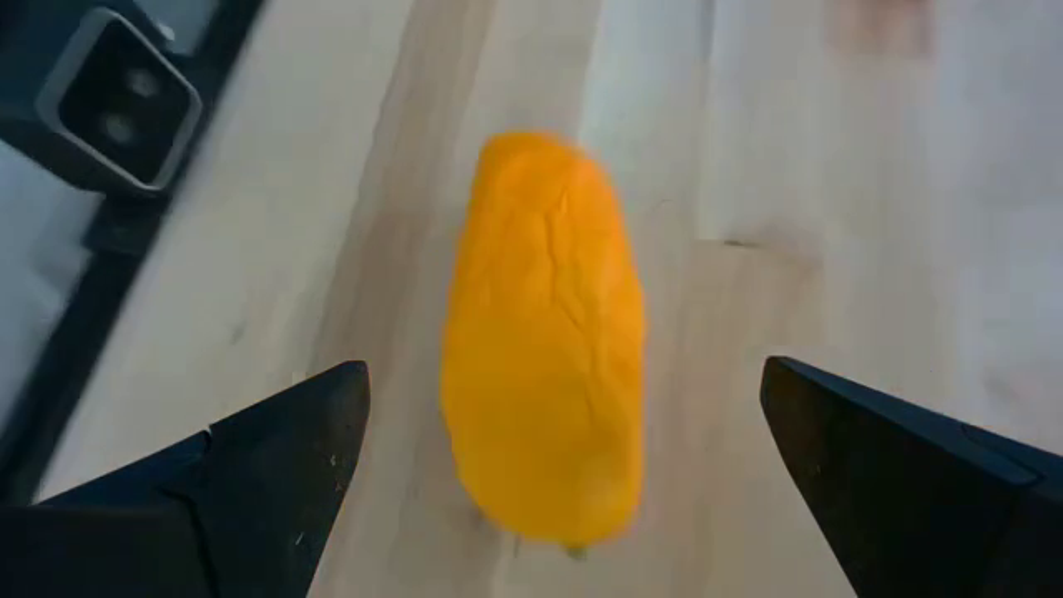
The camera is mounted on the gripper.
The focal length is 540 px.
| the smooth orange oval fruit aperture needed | 1.9 in. |
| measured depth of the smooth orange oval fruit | 4.9 in. |
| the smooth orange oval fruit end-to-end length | 4.2 in. |
